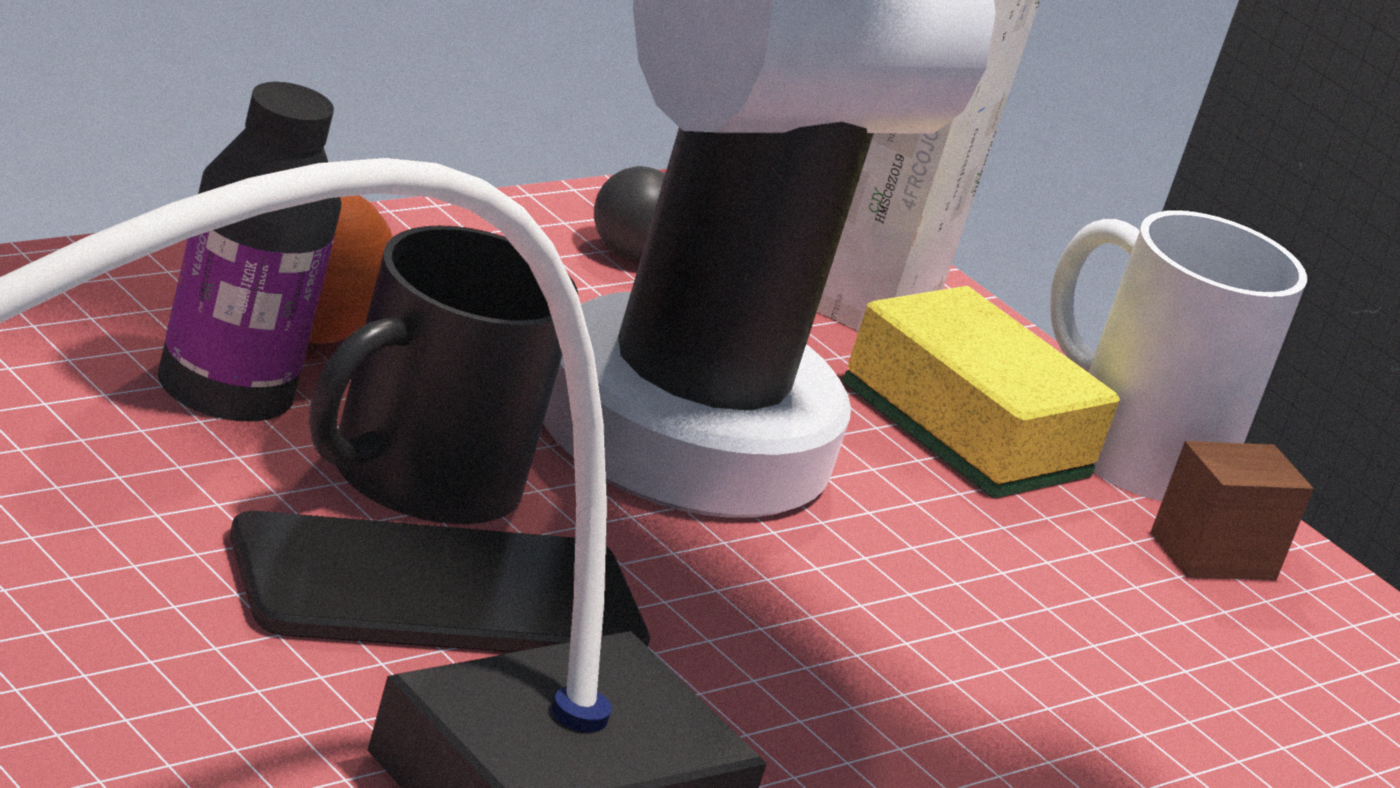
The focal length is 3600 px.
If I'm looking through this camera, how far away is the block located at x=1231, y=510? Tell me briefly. The depth of the block located at x=1231, y=510 is 4.6 ft.
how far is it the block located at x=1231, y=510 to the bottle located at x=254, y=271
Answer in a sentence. In the real scene, the block located at x=1231, y=510 and the bottle located at x=254, y=271 are separated by 1.3 ft, point to point.
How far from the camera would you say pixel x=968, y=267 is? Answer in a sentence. Relative to the camera, pixel x=968, y=267 sits at a depth of 12.7 ft.
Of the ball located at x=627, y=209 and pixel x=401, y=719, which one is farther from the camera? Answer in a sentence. Looking at pixel x=401, y=719 and the ball located at x=627, y=209, the one further back is the ball located at x=627, y=209.
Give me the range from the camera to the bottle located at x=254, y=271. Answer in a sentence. The photo places the bottle located at x=254, y=271 at a depth of 4.3 ft.
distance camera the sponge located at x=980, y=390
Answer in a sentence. From the look of it, the sponge located at x=980, y=390 is 4.7 ft from the camera.
